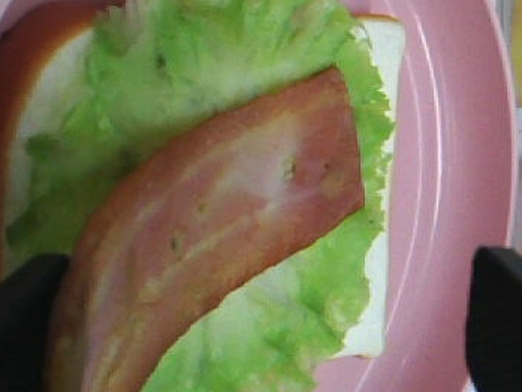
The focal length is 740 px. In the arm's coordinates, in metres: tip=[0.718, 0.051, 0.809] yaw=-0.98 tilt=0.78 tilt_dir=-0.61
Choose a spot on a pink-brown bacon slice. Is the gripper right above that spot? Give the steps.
Pink-brown bacon slice: at (220, 190)
Spot straight below the gripper: (190, 271)
Gap right in the image ≈ 0.010 m
Gap up in the image ≈ 0.013 m
Image right, in the arm's axes = (cos(yaw), sin(yaw)) = (cos(-0.98), sin(-0.98)) = (0.557, -0.830)
Image up, in the arm's axes = (-sin(yaw), cos(yaw)) = (0.830, 0.557)
Move = gap right × image right + gap up × image up = 0.010 × (0.557, -0.830) + 0.013 × (0.830, 0.557) = (0.016, -0.001) m
New position = tip + move = (0.718, 0.051) + (0.016, -0.001) = (0.734, 0.050) m
Length of the move = √(0.016² + (-0.001)²) = 0.016 m
Lined up (within 0.02 m)? 0.016 < 0.02, so yes
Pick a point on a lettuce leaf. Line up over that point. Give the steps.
Lettuce leaf: at (193, 45)
Spot straight below the gripper: (190, 271)
Gap right in the image ≈ 0.022 m
Gap up in the image ≈ 0.040 m
Image right, in the arm's axes = (cos(yaw), sin(yaw)) = (cos(-0.98), sin(-0.98)) = (0.557, -0.830)
Image up, in the arm's axes = (-sin(yaw), cos(yaw)) = (0.830, 0.557)
Move = gap right × image right + gap up × image up = 0.022 × (0.557, -0.830) + 0.040 × (0.830, 0.557) = (0.045, 0.004) m
New position = tip + move = (0.718, 0.051) + (0.045, 0.004) = (0.763, 0.055) m
Length of the move = √(0.045² + 0.004²) = 0.045 m
Already lined up (within 0.02 m)? 0.045 ≥ 0.02, so no
